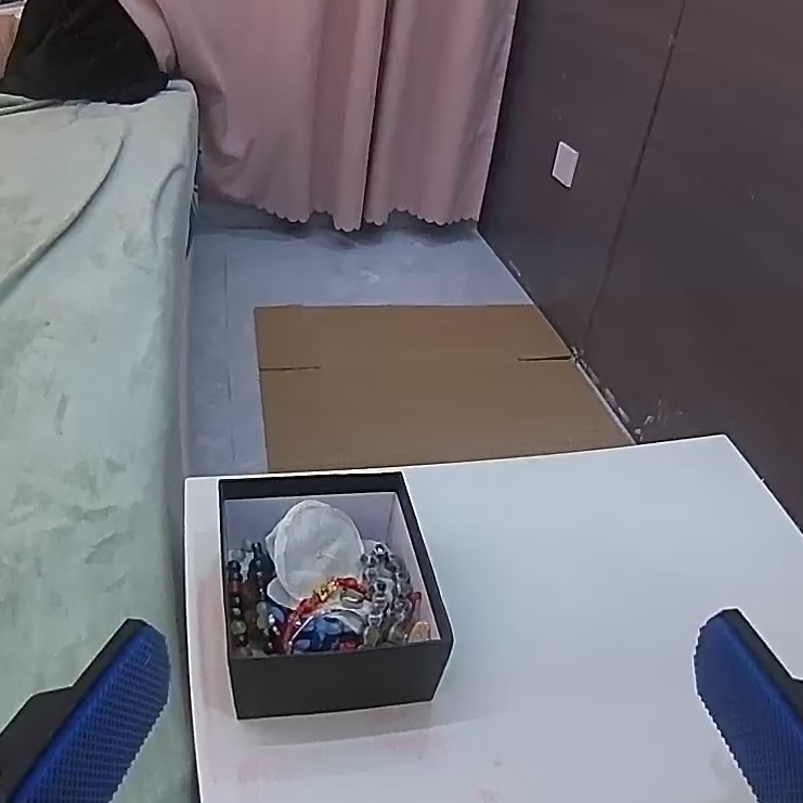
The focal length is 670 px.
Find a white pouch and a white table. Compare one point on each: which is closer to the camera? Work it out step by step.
White pouch: at (310, 542), depth ≈ 34.9 cm
White table: at (597, 769), depth ≈ 31.1 cm
Comparison: 31.1 < 34.9
Closer to the camera: white table
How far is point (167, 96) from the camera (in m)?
1.213
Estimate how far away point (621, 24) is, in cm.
114.8
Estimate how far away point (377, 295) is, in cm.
157.7
